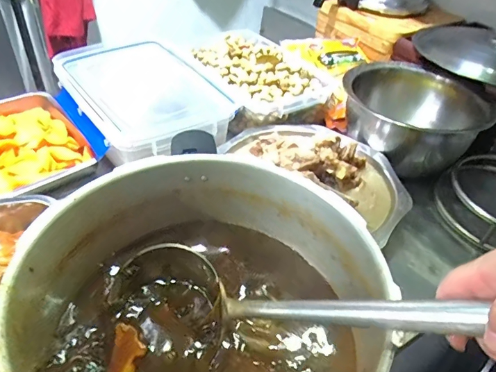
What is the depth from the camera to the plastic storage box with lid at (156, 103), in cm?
79.9
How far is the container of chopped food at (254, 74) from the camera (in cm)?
92.6
